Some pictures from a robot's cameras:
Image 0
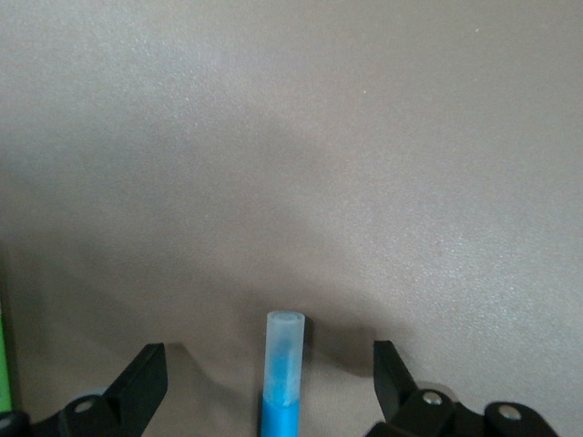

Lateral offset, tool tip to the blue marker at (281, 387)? 0.006 meters right
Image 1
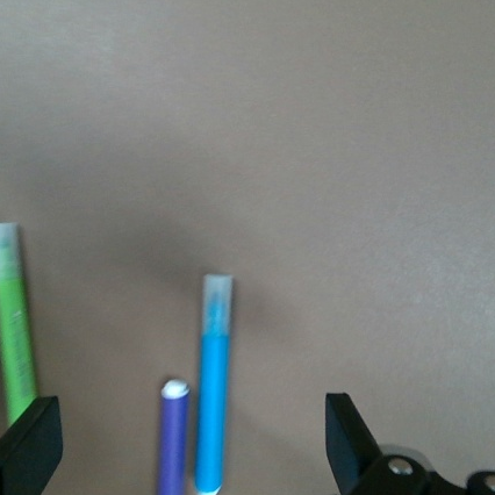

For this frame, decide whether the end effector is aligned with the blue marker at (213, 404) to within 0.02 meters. No
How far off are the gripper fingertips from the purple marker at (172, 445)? Roughly 0.115 meters
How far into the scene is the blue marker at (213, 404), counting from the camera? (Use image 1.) Roughly 0.258 meters
